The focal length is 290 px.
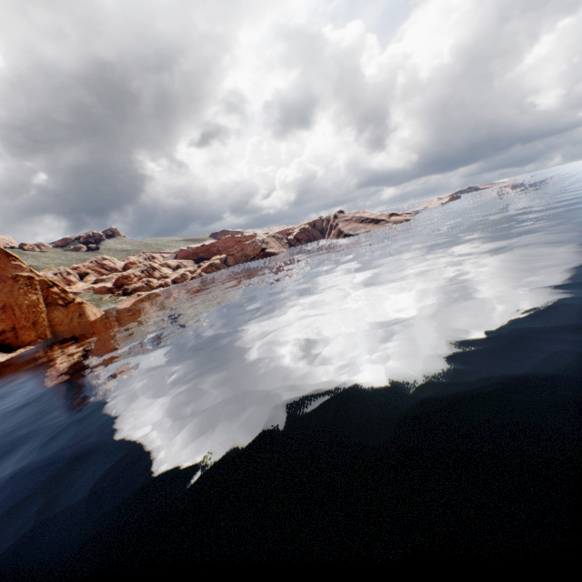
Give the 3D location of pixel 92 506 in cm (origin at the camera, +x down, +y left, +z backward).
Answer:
(839, 772, -1130)

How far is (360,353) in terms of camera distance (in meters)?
18.0

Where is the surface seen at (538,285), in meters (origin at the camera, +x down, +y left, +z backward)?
(-0.36, -17.94, -21.06)

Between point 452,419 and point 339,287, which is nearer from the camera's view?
point 452,419

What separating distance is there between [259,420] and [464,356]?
35.6 feet

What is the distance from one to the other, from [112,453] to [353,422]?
39.1ft

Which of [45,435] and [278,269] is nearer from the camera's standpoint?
[45,435]

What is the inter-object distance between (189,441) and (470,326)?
56.0 ft

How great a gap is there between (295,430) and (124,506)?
698 cm

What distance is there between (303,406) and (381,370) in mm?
4655

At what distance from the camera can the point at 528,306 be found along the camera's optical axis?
18.5 metres

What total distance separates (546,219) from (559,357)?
143ft

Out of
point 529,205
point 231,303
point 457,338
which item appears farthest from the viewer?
point 529,205

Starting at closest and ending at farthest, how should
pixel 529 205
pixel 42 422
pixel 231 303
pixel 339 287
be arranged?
pixel 42 422
pixel 339 287
pixel 231 303
pixel 529 205

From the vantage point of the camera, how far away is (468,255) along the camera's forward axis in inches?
1371

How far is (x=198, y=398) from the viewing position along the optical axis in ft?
57.9

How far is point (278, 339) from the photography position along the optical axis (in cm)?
2380

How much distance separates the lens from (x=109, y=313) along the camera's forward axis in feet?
223

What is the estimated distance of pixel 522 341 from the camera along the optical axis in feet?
48.8

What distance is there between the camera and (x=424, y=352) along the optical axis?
53.4 ft

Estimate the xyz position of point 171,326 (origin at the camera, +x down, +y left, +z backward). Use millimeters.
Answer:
(4647, 15872, -38625)

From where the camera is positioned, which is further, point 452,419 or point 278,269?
point 278,269

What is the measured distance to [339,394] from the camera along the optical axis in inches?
569
